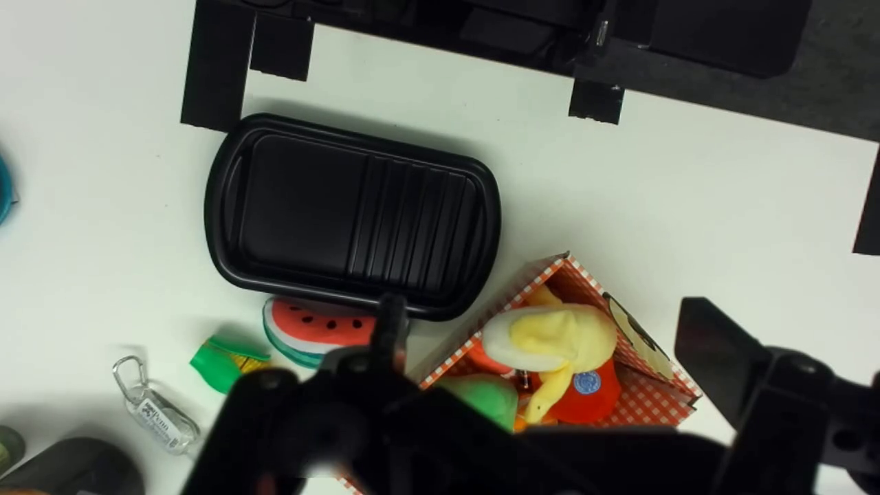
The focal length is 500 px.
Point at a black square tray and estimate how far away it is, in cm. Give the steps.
Position in the image: (350, 214)
Edge pixels: (205, 190), (496, 252)
Size in the image = sqrt((496 - 205)^2 + (252 - 190)^2) = 298 px
True size: about 26.1 cm
Distance = focal length * true size / size in the image = 500 * 26.1 / 298 = 43.8 cm
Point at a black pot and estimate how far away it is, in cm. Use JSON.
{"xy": [89, 462], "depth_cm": 44.5}
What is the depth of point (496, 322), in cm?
37.4
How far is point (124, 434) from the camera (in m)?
0.489
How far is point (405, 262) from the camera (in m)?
0.473
